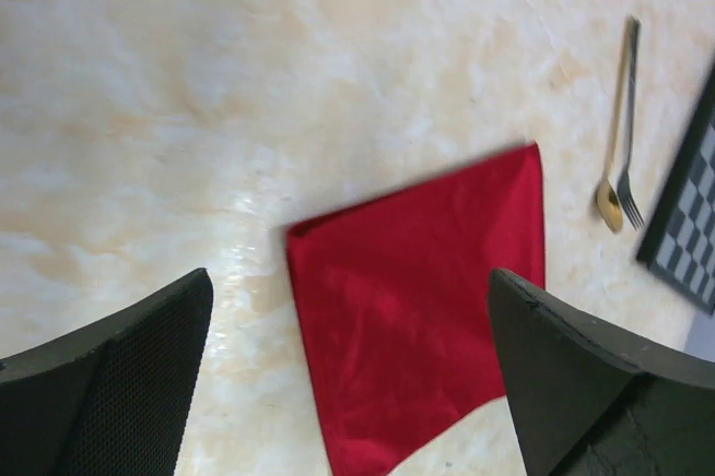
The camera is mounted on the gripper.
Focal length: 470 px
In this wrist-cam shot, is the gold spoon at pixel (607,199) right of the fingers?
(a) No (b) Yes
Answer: b
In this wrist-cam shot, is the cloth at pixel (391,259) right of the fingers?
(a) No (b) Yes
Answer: b
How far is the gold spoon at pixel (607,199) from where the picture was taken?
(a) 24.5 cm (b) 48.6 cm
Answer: b
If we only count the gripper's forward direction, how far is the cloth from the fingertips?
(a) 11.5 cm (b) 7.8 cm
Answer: a
